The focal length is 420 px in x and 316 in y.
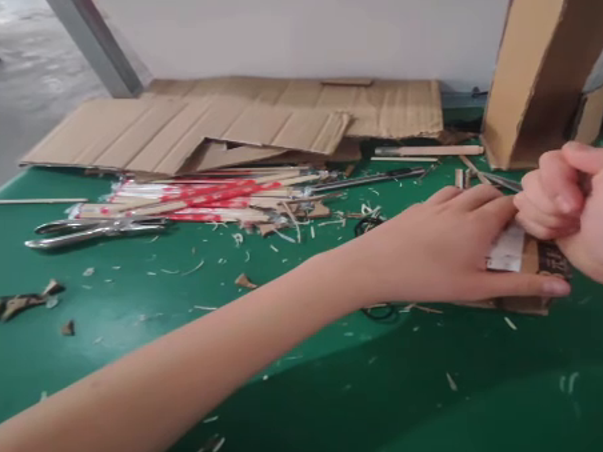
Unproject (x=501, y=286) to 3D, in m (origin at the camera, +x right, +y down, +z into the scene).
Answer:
(0.119, 0.048, 0.240)

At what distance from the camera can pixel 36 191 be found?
0.53 meters

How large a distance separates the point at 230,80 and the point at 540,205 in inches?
20.84

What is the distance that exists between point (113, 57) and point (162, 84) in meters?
0.07

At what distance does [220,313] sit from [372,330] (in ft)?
0.40

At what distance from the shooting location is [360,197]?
16.51 inches

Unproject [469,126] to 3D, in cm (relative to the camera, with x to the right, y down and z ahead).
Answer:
(21.0, -16.3, 48.3)

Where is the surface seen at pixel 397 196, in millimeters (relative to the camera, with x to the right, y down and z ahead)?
(99, -40, 412)

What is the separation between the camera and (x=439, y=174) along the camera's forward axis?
1.405 ft

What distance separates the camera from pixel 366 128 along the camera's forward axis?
0.45 m

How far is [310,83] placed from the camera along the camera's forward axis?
1.862ft

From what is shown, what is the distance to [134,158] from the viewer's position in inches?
19.62

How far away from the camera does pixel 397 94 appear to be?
0.51 m

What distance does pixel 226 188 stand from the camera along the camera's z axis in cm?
45.8

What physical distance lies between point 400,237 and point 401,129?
0.24 metres

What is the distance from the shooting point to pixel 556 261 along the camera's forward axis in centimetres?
24.2
